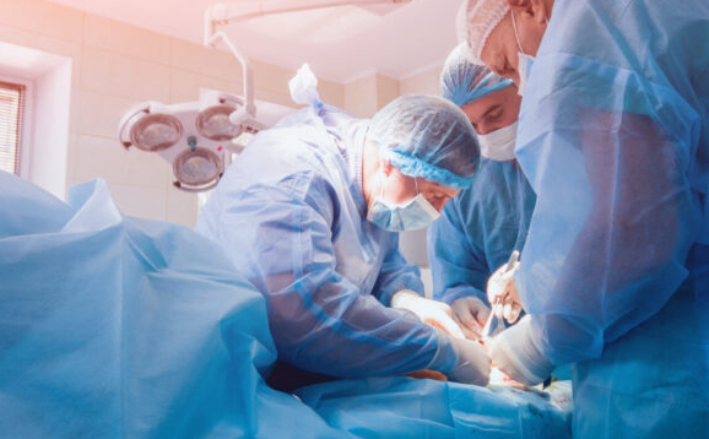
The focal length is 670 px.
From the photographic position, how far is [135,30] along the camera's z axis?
14.6 feet

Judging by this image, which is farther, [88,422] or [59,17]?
[59,17]

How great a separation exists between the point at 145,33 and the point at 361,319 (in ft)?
12.8

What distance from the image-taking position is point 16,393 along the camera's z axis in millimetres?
595

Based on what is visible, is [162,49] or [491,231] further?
[162,49]

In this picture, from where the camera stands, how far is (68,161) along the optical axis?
4.10m

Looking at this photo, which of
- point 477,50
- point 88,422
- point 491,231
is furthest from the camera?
point 491,231

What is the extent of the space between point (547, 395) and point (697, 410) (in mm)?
406

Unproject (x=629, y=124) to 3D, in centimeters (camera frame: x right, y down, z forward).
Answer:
(33, -11, 76)

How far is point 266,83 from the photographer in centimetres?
499

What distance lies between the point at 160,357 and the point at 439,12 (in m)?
3.95

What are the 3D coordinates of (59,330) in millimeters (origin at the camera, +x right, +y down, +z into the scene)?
(-248, 93, 638)

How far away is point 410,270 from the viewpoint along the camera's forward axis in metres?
1.73

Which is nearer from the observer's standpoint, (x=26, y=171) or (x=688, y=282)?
(x=688, y=282)

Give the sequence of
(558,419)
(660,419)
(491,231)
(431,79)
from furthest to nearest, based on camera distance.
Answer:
(431,79)
(491,231)
(558,419)
(660,419)

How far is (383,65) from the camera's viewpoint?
5.21 meters

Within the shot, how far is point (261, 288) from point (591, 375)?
51 cm

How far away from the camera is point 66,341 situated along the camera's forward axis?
64cm

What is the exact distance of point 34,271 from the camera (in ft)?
2.15

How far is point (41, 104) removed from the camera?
441 centimetres

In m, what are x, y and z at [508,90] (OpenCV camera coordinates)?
(0.44, -0.36, 1.82)

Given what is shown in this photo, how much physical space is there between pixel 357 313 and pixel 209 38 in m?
2.07

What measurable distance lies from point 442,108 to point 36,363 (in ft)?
3.03
